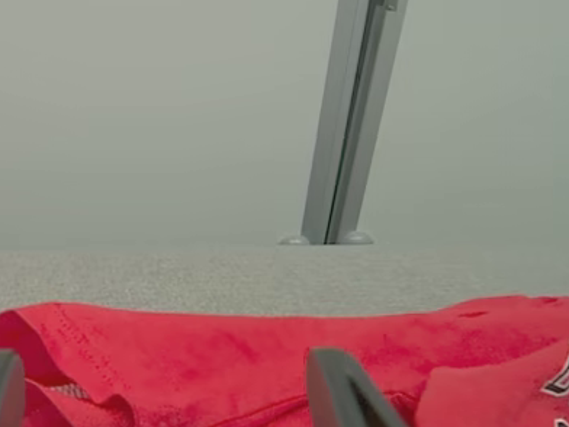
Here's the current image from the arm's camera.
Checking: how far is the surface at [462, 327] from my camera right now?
~292 mm

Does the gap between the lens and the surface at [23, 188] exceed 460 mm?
yes

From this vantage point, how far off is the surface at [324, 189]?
~765 mm

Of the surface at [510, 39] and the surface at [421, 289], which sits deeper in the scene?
the surface at [510, 39]

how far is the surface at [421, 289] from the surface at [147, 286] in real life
~150 mm

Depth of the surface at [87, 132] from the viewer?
~667 mm

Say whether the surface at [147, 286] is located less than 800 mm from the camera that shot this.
yes

